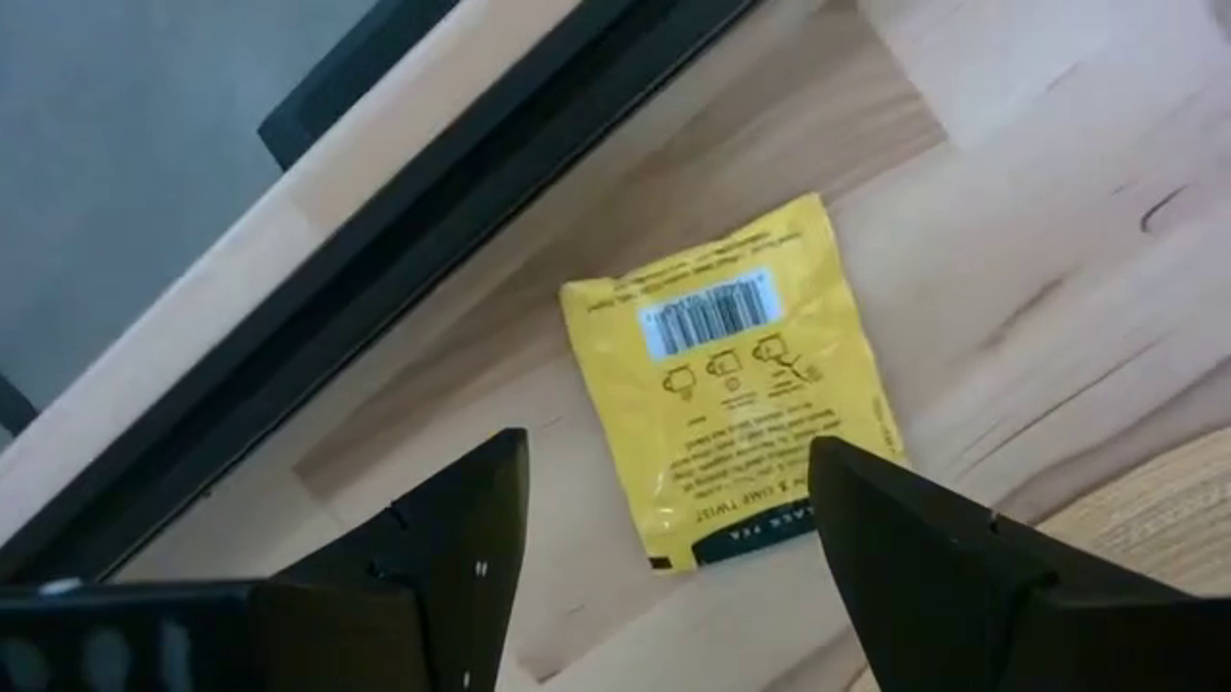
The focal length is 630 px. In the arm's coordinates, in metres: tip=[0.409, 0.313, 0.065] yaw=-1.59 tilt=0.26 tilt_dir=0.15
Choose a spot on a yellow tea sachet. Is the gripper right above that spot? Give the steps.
Yellow tea sachet: at (741, 406)
Where the gripper would land: (672, 421)
Gap right in the picture ≈ 0.016 m
Gap up in the picture ≈ 0.003 m
Picture right, in the arm's axes = (cos(yaw), sin(yaw)) = (cos(-1.59), sin(-1.59)) = (-0.019, -1.000)
Picture up, in the arm's axes = (-sin(yaw), cos(yaw)) = (1.000, -0.019)
Move = gap right × picture right + gap up × picture up = 0.016 × (-0.019, -1.000) + 0.003 × (1.000, -0.019) = (0.003, -0.016) m
New position = tip + move = (0.409, 0.313) + (0.003, -0.016) = (0.412, 0.297) m
Distance to move = √(0.003² + (-0.016)²) = 0.016 m
Lined up (within 0.02 m)? 0.016 < 0.02, so yes
